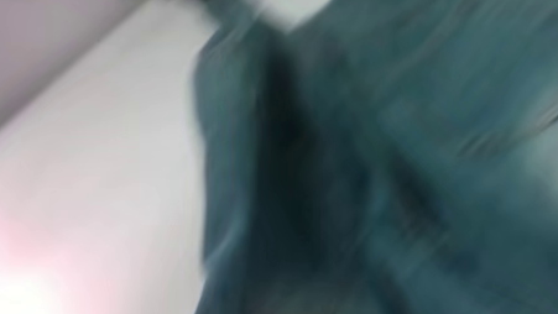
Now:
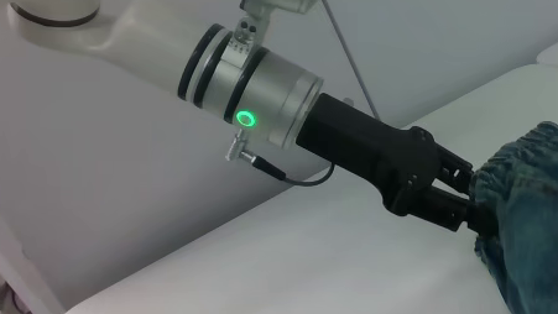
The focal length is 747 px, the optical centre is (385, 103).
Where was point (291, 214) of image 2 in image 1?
[110, 79]
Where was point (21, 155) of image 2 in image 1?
out of view
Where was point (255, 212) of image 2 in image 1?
[75, 83]
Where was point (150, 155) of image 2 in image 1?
out of view
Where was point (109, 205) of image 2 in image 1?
out of view
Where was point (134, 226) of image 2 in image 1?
out of view
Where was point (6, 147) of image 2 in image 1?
out of view
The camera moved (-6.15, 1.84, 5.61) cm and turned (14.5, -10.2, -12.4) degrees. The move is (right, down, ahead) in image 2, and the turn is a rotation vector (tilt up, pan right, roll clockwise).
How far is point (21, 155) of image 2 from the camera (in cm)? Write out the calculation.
Match in image 1: out of view, so can't triangulate
Estimated depth ~ 77.0 cm
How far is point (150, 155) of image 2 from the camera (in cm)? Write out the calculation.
Match in image 1: out of view, so can't triangulate
Estimated depth ~ 81.4 cm
